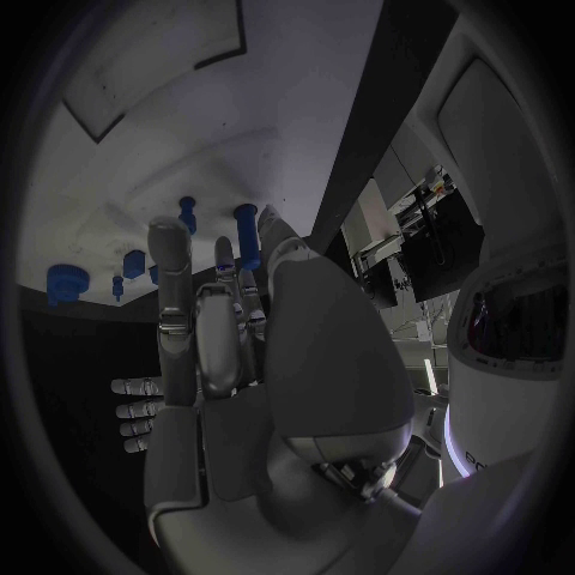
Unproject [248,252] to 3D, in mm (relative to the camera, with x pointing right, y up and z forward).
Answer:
(-27, 21, 122)

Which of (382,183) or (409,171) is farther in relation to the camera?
(382,183)

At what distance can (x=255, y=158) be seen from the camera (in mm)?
91

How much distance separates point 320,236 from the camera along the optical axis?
27.6cm

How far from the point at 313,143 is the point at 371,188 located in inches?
66.58

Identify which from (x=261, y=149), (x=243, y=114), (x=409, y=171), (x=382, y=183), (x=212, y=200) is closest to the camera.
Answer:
(x=243, y=114)

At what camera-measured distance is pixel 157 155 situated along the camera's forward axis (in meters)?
0.064

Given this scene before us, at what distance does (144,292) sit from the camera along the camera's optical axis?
0.734 ft

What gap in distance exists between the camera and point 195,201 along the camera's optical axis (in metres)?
0.104

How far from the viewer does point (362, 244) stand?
1.366m

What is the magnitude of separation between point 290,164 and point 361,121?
0.062m

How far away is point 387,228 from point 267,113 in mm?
1639

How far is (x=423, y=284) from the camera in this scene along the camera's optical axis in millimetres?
792

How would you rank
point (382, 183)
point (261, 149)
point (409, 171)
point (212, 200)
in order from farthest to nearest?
point (382, 183) > point (409, 171) > point (212, 200) > point (261, 149)

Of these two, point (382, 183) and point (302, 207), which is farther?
point (382, 183)

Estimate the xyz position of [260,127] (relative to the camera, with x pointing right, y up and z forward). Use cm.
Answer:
(-1.3, 7.5, 7.7)

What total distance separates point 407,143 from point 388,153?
0.486 feet

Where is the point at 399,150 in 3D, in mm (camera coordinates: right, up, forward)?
(632, 593, 620)

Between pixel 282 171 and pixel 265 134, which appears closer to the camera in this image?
pixel 265 134

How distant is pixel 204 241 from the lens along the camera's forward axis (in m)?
0.156

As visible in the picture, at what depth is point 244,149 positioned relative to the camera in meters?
0.082

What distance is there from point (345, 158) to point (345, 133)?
0.089ft

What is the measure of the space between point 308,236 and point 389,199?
0.886 m
